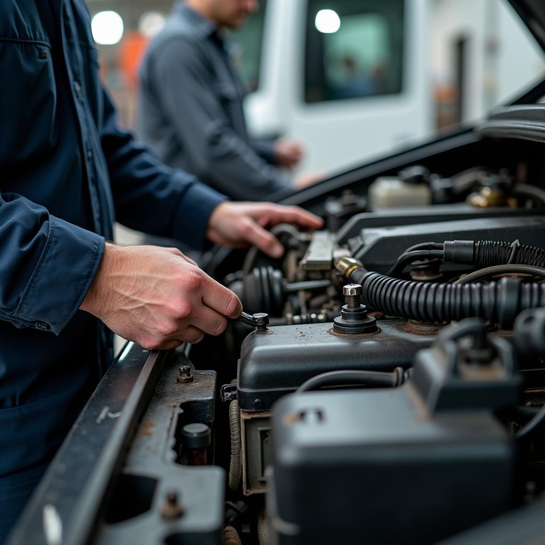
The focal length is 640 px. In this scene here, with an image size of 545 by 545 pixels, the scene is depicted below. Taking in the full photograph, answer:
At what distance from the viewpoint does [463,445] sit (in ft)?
1.82

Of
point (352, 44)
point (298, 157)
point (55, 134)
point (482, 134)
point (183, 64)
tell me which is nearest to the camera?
point (55, 134)

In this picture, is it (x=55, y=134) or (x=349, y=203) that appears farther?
(x=349, y=203)

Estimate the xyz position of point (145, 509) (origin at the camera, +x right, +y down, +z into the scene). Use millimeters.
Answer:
(-135, 251, 680)

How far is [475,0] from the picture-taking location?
24.2 ft

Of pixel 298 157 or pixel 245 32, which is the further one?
pixel 245 32

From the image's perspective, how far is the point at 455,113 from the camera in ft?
31.5

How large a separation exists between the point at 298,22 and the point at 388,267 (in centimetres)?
391

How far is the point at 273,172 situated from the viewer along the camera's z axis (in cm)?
271

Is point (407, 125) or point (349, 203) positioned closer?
point (349, 203)

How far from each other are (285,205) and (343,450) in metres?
1.25

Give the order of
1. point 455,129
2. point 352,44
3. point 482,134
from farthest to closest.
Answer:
point 352,44
point 455,129
point 482,134

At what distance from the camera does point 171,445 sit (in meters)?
0.72

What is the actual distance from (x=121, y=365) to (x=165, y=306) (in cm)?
11

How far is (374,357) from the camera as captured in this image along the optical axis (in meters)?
0.82

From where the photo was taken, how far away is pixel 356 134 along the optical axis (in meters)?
4.85

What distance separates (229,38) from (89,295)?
4.81 m

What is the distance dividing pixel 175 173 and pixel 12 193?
631mm

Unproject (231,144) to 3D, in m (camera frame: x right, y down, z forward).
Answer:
(-0.16, -0.50, 2.50)

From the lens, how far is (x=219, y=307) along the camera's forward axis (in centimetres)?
96

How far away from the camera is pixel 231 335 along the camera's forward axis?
1.30 metres

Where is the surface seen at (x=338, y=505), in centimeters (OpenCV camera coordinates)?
(6, 20, 56)

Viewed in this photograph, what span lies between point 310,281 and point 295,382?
486 mm
